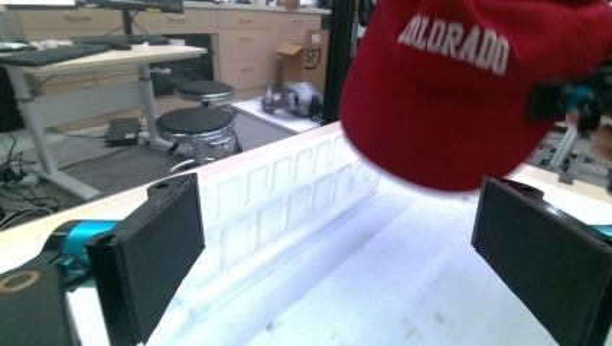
measured depth of pixel <342, 218>:
15 in
real distance pixel <186, 133> to pixel <103, 188>:
28 in
range to pixel <264, 30>:
118 in
more remote of pixel <103, 188> and pixel <438, 91>:
pixel <103, 188>
pixel <186, 133> range from camera:
47 in
closer: pixel <479, 61> or pixel <140, 178>:
pixel <479, 61>
